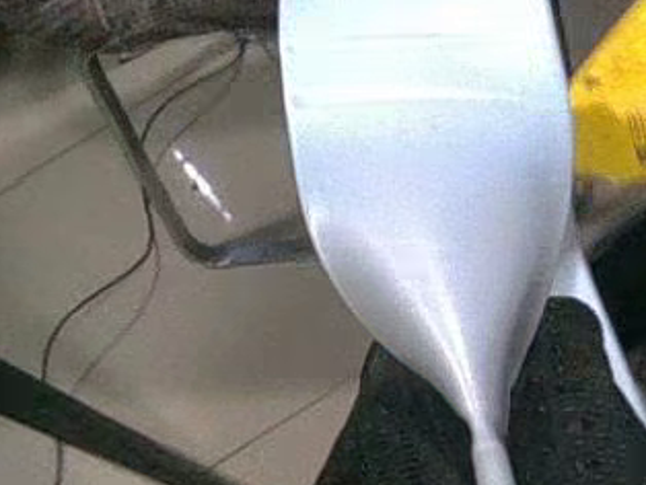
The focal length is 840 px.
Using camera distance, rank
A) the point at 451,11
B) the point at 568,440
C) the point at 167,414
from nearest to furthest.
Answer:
1. the point at 568,440
2. the point at 451,11
3. the point at 167,414

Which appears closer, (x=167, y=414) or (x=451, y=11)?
(x=451, y=11)

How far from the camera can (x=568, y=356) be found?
7.1 centimetres

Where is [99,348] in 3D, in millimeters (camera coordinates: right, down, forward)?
(-248, 121, 964)

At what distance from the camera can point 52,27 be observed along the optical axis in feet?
2.149

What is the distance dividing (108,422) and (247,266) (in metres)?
0.378

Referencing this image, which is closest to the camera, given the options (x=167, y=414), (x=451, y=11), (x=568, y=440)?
(x=568, y=440)

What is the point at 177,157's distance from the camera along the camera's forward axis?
1.067 metres

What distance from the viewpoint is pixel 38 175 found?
3.678ft

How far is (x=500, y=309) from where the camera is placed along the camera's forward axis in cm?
7.0

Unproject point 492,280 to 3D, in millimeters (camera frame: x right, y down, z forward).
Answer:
(15, 3, 71)

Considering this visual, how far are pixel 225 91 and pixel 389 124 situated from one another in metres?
1.038

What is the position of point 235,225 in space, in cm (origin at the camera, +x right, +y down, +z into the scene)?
(-9.9, -1.8, 99.1)

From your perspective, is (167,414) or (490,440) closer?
(490,440)

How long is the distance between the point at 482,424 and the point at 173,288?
36.28 inches

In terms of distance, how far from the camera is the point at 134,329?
3.153 feet

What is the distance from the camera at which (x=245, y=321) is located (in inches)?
36.24

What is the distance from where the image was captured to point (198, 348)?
3.029 feet

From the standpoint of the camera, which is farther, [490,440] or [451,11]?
[451,11]

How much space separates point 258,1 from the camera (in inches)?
24.28

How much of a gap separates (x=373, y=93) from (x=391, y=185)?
0.011 meters

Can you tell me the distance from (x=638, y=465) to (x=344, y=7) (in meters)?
0.055
